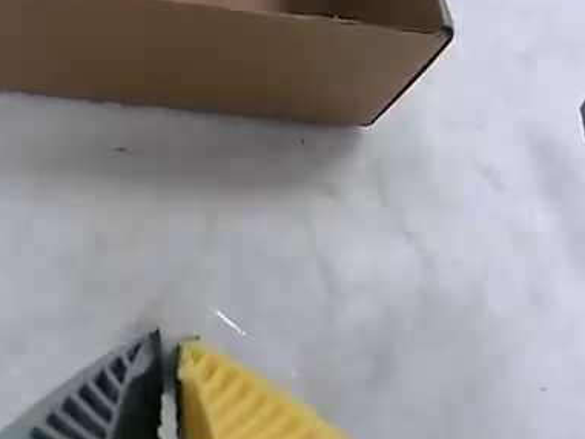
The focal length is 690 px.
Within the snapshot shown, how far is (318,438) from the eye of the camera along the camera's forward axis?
0.327ft

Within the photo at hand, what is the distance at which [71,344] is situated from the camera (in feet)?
0.60

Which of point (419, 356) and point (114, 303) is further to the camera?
point (419, 356)

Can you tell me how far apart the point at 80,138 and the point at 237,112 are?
56 mm

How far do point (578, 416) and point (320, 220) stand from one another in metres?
0.11

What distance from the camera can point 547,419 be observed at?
237 mm

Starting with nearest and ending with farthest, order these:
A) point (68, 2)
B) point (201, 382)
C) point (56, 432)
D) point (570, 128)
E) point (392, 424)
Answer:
point (56, 432)
point (201, 382)
point (68, 2)
point (392, 424)
point (570, 128)

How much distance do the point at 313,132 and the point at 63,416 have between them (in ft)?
0.57

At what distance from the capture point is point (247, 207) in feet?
0.75

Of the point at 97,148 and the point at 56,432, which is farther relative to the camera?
the point at 97,148

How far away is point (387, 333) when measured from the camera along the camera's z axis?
0.746 ft

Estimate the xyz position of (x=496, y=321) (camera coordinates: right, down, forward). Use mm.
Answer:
(70, 35, 249)

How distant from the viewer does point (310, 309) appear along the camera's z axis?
22.0cm

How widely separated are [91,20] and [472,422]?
0.17 metres

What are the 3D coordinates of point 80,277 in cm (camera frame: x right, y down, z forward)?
(-6.0, 1.6, 19.2)

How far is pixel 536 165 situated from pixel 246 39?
0.15m

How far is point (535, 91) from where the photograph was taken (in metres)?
0.31

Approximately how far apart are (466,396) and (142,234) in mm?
115

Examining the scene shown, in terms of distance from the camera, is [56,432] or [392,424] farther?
[392,424]

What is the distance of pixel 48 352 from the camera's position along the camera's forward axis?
0.18 meters

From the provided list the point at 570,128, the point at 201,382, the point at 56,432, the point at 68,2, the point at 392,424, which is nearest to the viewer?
the point at 56,432

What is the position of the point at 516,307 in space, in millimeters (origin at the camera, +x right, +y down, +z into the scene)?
(78, 31, 255)

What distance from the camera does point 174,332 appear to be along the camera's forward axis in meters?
0.20
